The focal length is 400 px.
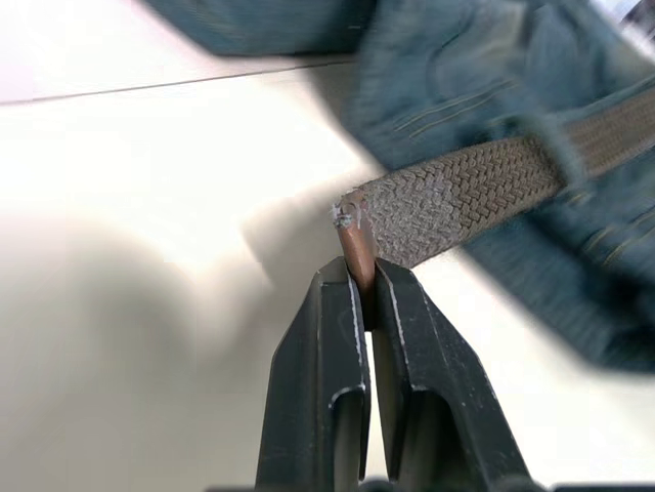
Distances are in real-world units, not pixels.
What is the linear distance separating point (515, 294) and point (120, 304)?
0.456ft

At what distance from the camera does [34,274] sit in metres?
0.091

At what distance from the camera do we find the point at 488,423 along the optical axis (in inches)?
2.24

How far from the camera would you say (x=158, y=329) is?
0.315 feet

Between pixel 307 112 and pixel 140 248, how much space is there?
0.289 feet

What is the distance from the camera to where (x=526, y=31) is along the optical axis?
0.259 metres

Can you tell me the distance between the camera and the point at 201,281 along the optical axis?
10.6 cm

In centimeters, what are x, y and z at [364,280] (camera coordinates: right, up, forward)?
(0.8, -0.8, 8.6)

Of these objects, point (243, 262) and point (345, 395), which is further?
point (243, 262)

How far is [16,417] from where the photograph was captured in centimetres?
7.7

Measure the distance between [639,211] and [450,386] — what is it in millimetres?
186

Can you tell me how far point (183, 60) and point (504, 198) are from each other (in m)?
0.128

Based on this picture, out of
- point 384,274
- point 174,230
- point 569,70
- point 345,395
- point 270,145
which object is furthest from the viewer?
point 569,70

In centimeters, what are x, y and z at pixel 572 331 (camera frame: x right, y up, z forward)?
(9.7, -3.4, 15.6)

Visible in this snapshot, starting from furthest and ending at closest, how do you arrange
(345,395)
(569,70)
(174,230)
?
(569,70) → (174,230) → (345,395)

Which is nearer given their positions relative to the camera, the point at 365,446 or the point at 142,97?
the point at 365,446

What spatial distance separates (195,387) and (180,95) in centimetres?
9.9

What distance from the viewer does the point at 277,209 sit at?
5.06 inches

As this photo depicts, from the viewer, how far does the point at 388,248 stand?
0.394ft

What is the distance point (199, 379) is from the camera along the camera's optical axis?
0.311 feet

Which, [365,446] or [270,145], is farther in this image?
[270,145]

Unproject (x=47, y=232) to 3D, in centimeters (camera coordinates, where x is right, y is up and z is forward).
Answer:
(-6.8, 0.3, 9.7)
